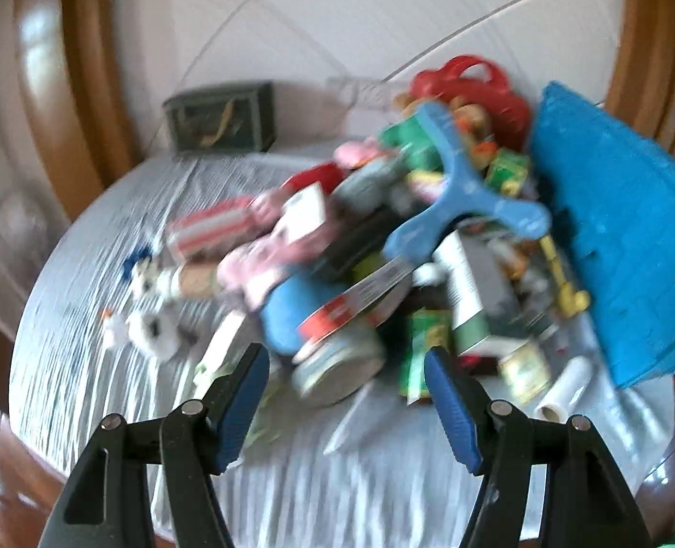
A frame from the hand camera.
<question>Next, the distance between point (570, 117) and point (329, 68). I need it in cm. Answer in JSON.</question>
<answer>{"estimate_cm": 56.3}</answer>
<question>the camera and point (203, 418) more than 3.6 cm apart? Answer in JSON.</question>
<answer>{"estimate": true}</answer>
<question>What is the depth value of point (570, 117) (cm)? Answer in JSON.</question>
<answer>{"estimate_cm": 35.3}</answer>
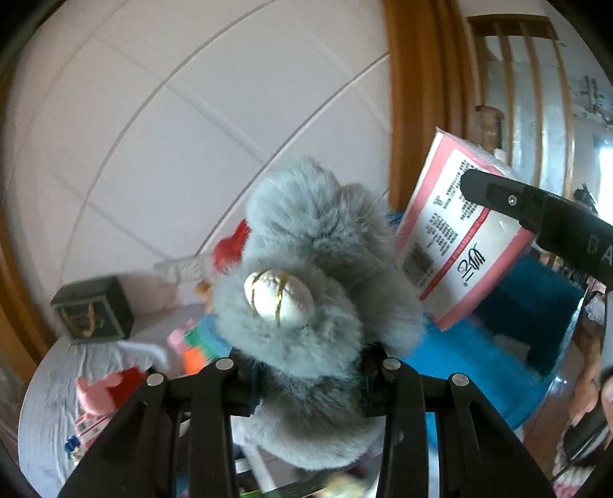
<question>Next, the distance between point (140, 229) and point (425, 369). I need it in cm. Answer in JSON.</question>
<answer>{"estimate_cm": 75.8}</answer>
<question>the camera and point (308, 136) more than 92 cm apart? Answer in JSON.</question>
<answer>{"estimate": false}</answer>
<question>What is the depth value of point (160, 168) (cm)? Answer in JSON.</question>
<answer>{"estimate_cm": 53.2}</answer>
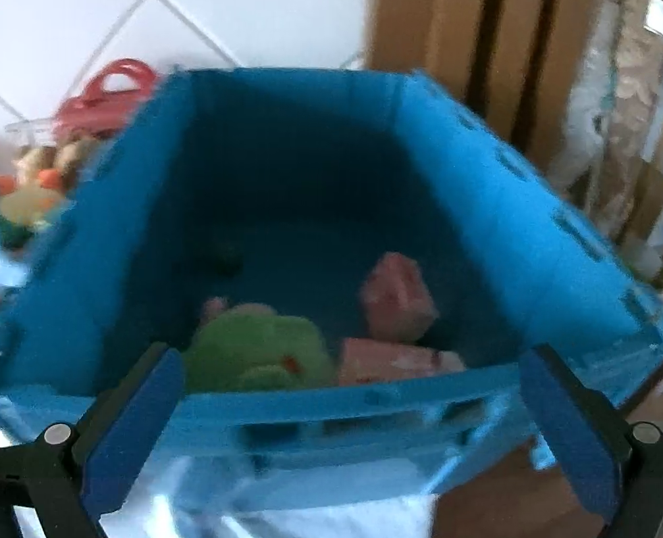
<question>Next, the distance between point (53, 0) and point (498, 158). I need it in cm. Answer in JSON.</question>
<answer>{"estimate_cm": 86.7}</answer>
<question>the camera and point (284, 216) more than 200 cm apart? Answer in JSON.</question>
<answer>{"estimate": false}</answer>
<question>What is the depth value of point (470, 116) (cm)? Answer in JSON.</question>
<answer>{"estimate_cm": 42.1}</answer>
